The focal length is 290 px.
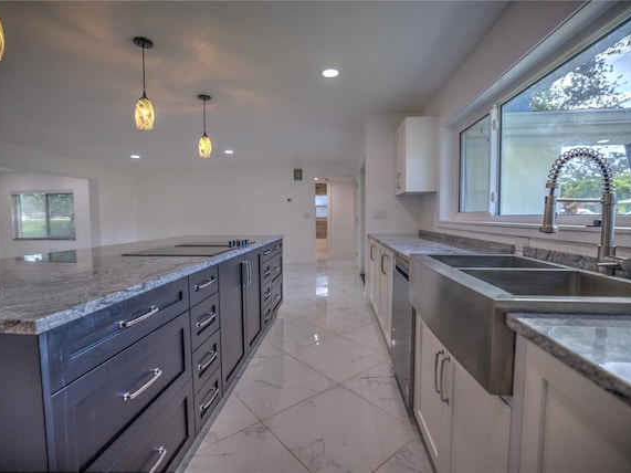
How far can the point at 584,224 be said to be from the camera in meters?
1.34

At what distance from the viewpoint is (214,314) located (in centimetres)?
157

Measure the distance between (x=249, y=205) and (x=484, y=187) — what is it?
5.48 m

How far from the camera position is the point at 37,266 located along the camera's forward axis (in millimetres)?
1276

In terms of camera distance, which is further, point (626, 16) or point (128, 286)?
point (626, 16)

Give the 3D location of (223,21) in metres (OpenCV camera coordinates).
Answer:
(-0.57, -1.34, 1.81)

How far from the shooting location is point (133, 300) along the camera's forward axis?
917 mm

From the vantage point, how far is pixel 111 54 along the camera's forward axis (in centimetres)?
212

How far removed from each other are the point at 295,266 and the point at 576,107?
5.52 meters

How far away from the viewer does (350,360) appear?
7.48 feet

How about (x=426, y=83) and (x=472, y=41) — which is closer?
(x=472, y=41)

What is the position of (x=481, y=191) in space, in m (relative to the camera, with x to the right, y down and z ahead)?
(1.38, -0.37, 2.49)

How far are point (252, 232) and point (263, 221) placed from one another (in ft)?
1.31

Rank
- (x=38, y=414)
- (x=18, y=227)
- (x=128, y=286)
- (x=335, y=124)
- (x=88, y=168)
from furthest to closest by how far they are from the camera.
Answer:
(x=18, y=227)
(x=88, y=168)
(x=335, y=124)
(x=128, y=286)
(x=38, y=414)

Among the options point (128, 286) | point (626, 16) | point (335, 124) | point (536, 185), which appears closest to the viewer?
point (128, 286)

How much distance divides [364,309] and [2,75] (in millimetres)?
4064

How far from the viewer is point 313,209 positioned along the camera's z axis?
6.83 m

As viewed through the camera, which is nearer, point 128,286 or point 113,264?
point 128,286

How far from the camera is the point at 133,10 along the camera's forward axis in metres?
1.68

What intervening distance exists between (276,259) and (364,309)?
4.03ft

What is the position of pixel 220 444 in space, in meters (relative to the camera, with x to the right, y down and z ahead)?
(-0.47, 1.04, 1.44)

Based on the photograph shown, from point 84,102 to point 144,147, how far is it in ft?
6.83

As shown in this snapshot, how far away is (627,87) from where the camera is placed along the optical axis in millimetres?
1209
